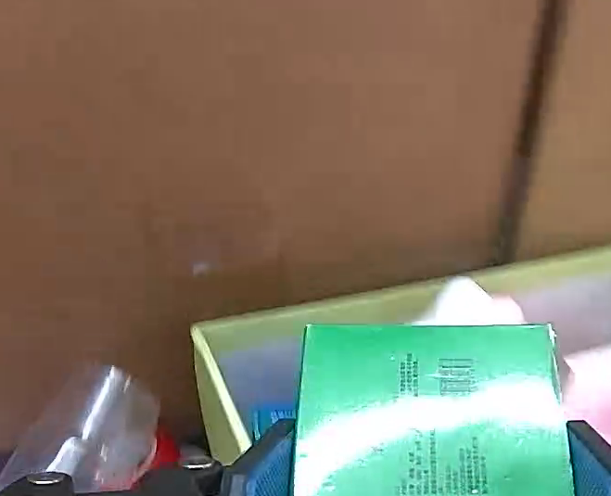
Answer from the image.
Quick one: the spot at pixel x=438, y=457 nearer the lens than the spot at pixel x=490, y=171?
Yes
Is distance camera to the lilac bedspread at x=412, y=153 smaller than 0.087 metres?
There isn't a lilac bedspread in this view.
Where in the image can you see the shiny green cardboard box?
x=433, y=455
